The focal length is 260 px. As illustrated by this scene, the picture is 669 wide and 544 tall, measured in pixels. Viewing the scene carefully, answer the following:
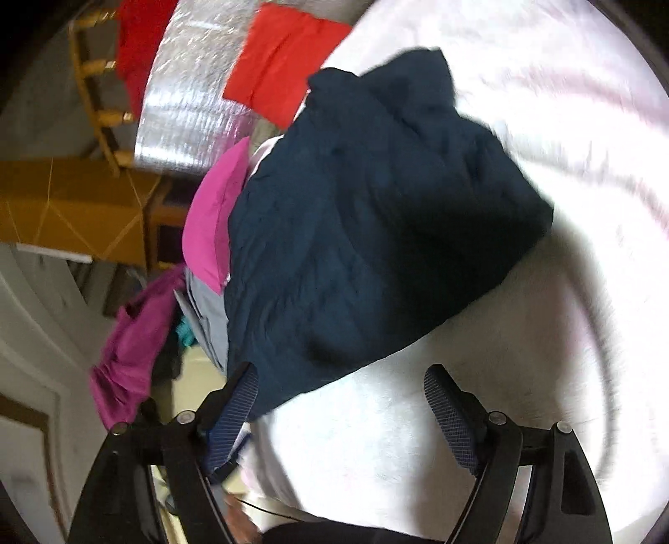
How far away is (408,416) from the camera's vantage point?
0.156 m

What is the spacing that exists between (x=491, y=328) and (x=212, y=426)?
5.34 inches

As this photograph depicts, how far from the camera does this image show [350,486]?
19.5 centimetres

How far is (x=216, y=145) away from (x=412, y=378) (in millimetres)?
1049

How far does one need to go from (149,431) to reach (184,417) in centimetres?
1.5

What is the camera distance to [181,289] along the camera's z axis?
81.3 cm

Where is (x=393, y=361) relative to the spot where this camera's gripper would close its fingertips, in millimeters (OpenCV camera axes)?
(40, 13, 51)

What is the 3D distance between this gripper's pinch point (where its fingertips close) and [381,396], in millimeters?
74

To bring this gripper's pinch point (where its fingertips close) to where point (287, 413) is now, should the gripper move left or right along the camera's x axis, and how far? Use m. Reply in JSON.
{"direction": "left", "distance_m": 0.072}

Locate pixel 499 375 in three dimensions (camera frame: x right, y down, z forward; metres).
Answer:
(0.085, 0.043, 0.112)

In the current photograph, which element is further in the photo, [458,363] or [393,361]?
[393,361]

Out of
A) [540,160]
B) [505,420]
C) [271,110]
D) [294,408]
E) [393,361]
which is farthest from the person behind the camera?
[271,110]

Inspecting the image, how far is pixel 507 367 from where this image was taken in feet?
0.355

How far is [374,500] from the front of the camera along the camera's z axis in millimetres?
166

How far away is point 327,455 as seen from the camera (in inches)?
9.15

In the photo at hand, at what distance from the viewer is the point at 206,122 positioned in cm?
70.6

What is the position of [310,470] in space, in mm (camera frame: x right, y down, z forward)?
(-33, 214, 259)

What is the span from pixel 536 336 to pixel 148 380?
3.136ft

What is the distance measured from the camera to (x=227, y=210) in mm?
549

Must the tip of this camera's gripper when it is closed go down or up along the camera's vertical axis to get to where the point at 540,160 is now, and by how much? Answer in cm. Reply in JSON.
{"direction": "up", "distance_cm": 10.3}

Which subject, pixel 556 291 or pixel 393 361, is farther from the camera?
pixel 393 361

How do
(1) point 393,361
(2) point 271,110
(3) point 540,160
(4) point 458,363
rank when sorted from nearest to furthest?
(3) point 540,160
(4) point 458,363
(1) point 393,361
(2) point 271,110

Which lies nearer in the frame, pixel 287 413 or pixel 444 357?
pixel 444 357

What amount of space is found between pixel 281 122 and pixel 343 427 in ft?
2.371

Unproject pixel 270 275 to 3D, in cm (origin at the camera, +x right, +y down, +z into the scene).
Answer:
(-6.3, -1.8, 23.7)

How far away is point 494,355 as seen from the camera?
0.116m

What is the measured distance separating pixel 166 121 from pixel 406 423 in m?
1.112
